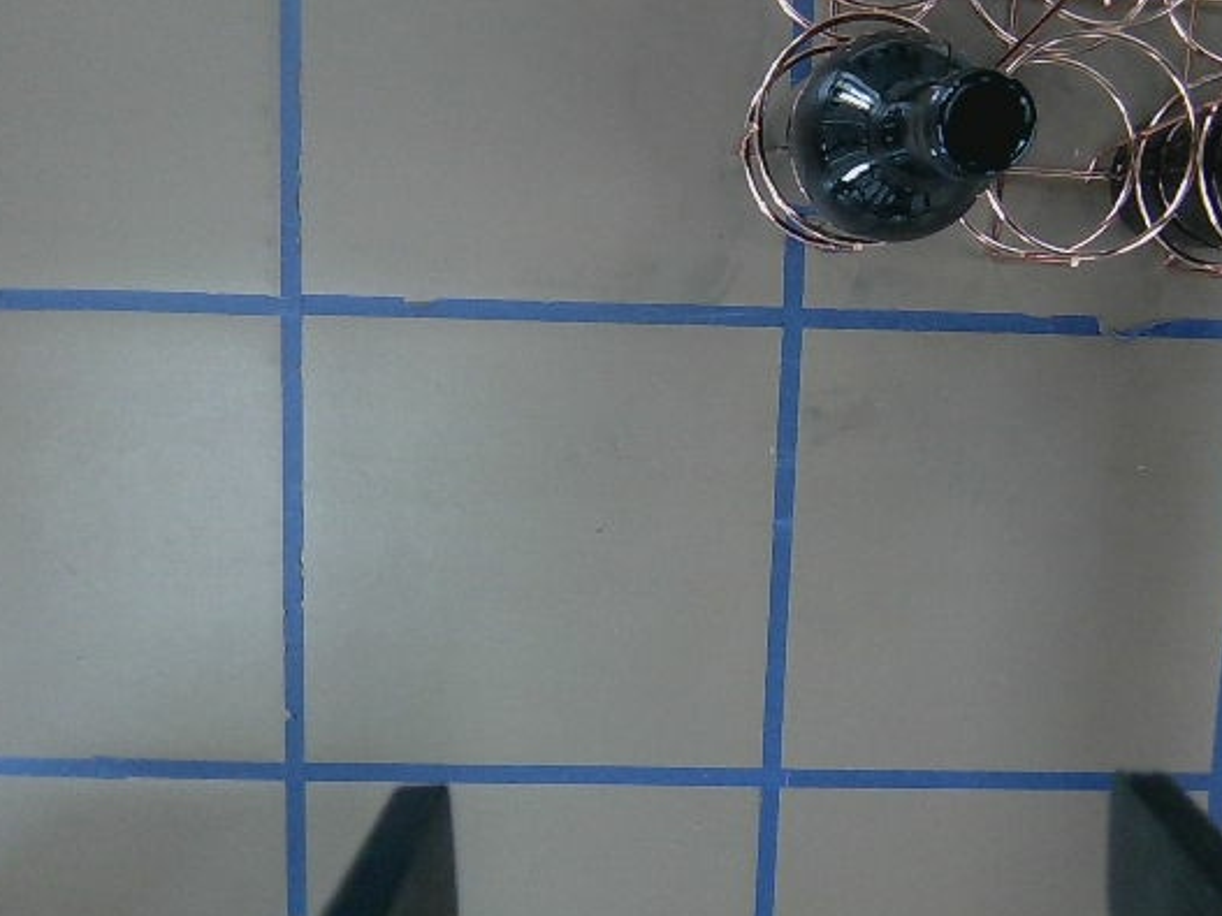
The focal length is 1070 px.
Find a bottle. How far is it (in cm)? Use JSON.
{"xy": [933, 121], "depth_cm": 27.2}
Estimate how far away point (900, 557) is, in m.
0.54
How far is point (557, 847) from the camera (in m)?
0.56
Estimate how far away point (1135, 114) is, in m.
0.52
